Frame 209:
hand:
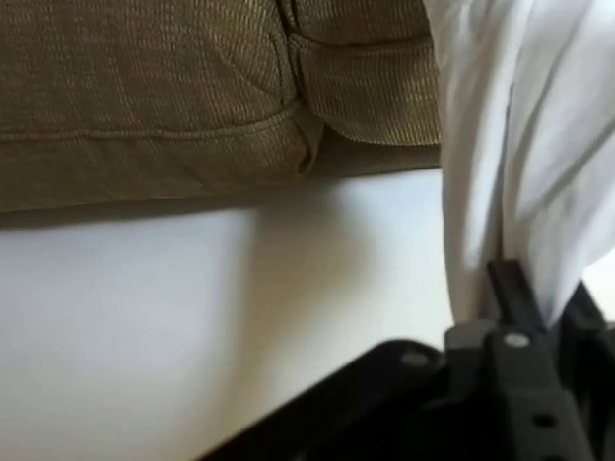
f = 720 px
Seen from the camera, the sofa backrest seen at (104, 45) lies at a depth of 0.54m.
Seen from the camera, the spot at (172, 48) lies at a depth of 0.52m.
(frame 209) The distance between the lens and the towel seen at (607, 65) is 0.15m.
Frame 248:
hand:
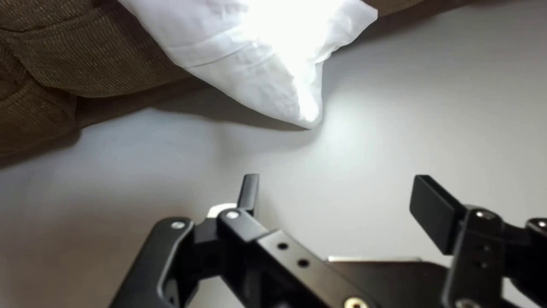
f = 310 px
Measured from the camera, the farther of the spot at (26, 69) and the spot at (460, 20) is the spot at (460, 20).
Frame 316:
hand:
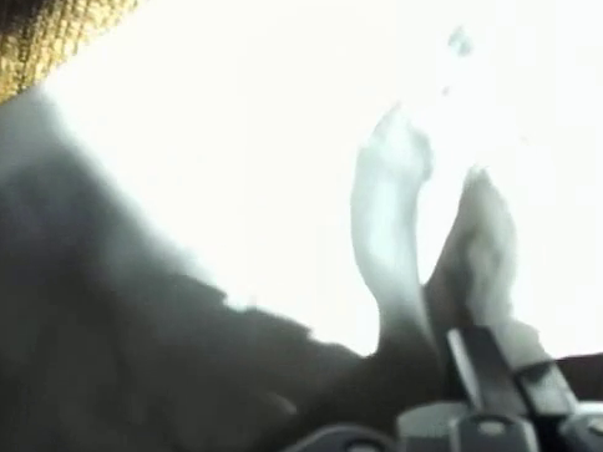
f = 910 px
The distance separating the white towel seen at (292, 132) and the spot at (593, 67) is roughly 0.06m.
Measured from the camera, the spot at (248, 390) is 0.16m away.
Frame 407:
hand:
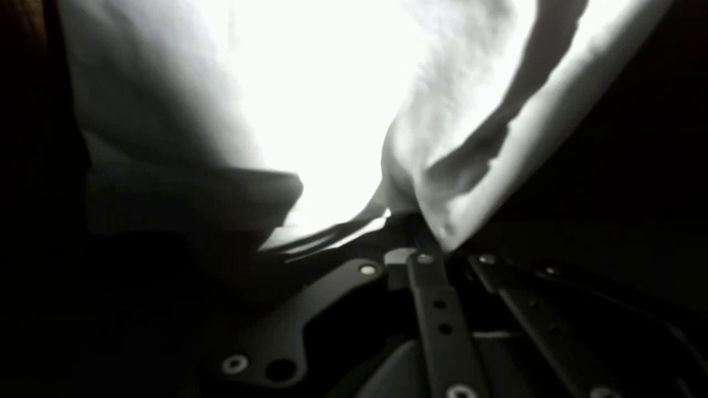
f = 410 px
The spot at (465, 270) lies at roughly 0.13m from the camera.
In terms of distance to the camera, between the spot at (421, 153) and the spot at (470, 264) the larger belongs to the spot at (421, 153).
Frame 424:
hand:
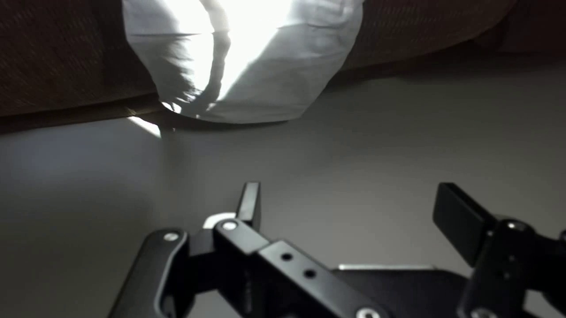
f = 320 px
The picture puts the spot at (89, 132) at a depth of 0.37m.
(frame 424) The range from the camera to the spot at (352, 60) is 0.30m.
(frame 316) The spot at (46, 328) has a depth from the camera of 0.16m.
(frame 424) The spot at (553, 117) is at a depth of 0.41m.
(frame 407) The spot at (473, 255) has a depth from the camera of 0.13m.
